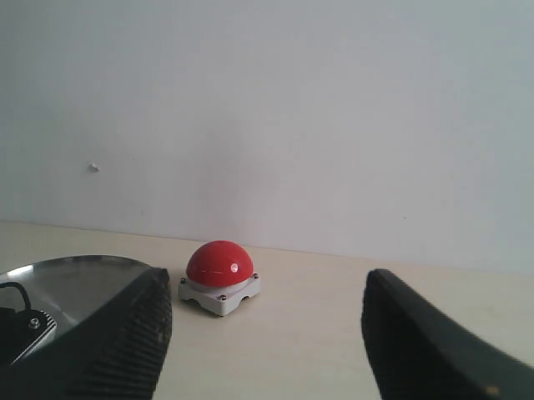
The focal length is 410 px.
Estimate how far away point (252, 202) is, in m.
0.705
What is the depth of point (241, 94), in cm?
65.3
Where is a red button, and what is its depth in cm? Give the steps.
Position in the image: (219, 264)
Opposite edges: (188, 264), (252, 264)
Size in the image = 252 - 188 = 64 px
Real size ≈ 8.5 cm
Distance from the camera = focal length · real size / size in the image = 410 · 8.5 / 64 = 54.5 cm
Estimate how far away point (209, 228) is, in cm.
73.7
